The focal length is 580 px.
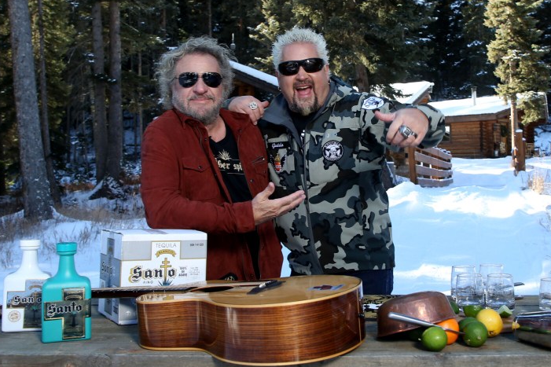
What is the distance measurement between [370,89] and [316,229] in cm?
1781

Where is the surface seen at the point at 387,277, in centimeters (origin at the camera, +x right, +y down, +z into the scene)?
(60, 50, 313)

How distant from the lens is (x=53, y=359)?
6.18 ft

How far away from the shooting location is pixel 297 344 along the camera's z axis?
66.8 inches

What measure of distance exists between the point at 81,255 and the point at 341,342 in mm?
7838

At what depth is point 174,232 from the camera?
88.5 inches

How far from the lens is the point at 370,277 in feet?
10.1

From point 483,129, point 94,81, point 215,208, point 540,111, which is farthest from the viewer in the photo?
point 483,129

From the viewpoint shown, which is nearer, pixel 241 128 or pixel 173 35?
pixel 241 128

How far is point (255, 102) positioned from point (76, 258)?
6.24 metres

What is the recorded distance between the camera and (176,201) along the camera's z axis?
8.11ft

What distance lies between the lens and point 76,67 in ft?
78.4

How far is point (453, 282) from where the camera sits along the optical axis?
8.37 feet

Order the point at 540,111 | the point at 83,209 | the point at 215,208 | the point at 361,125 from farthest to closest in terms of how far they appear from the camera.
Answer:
the point at 540,111, the point at 83,209, the point at 361,125, the point at 215,208

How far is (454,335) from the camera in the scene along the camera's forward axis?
193 centimetres

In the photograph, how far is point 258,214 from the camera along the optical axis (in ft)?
7.96

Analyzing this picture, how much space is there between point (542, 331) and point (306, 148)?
149 centimetres

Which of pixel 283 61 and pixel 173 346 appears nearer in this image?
pixel 173 346

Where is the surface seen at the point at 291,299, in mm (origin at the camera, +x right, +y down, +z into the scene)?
(48, 353, 1773)

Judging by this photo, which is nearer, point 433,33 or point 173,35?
point 173,35

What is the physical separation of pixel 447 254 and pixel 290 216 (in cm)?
568

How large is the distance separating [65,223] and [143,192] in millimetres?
9566

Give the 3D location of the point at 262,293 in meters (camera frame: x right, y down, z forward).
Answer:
(-0.04, 0.37, 1.96)
